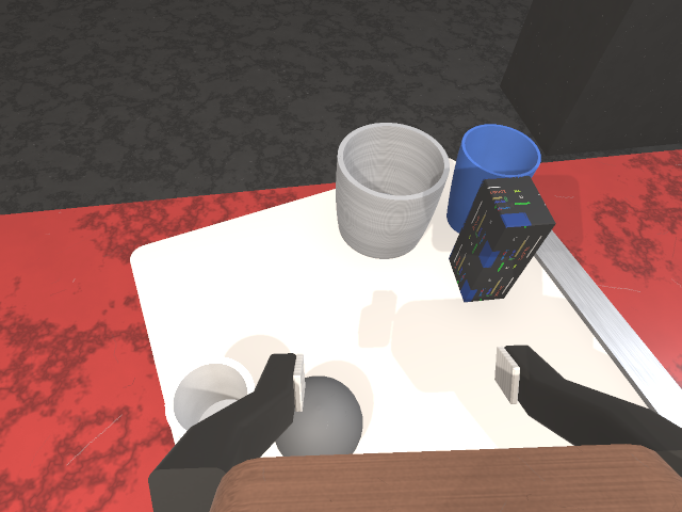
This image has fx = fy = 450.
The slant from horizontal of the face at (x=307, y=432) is 30°.
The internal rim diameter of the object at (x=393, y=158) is 8.0 centimeters.
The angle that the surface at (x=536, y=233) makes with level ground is 90°.
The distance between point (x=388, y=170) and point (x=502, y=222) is 14.4 centimeters.
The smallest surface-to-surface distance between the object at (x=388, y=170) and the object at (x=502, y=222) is 2.5 centimeters.
